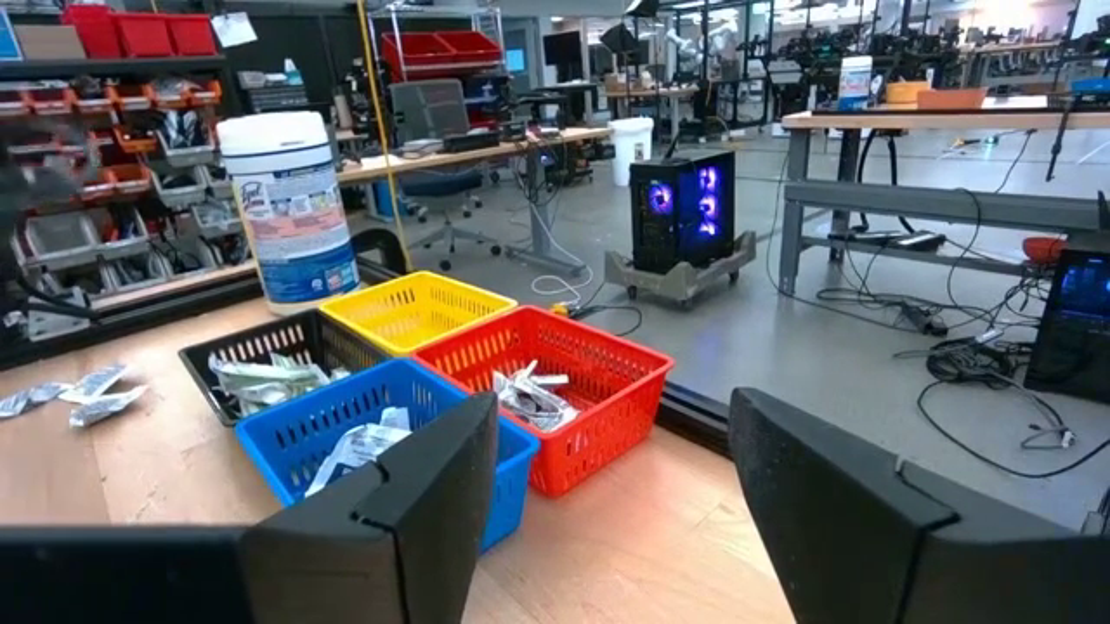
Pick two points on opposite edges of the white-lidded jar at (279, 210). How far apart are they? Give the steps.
Physical span ≈ 10.3 cm
Edges: (243, 220), (339, 196)
Apparent span = sqrt((339 - 243)^2 + (220 - 196)^2) = 99 px
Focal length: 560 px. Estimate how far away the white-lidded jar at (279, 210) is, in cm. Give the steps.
Distance from the camera = focal length * physical span / apparent span = 560 * 10.3 / 99 = 58.3 cm
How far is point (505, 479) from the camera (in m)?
0.275
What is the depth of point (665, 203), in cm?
268.3
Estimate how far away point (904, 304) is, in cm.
251.6
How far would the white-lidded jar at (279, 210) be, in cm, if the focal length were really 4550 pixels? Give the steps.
Distance from the camera = focal length * physical span / apparent span = 4550 * 10.3 / 99 = 473.4 cm
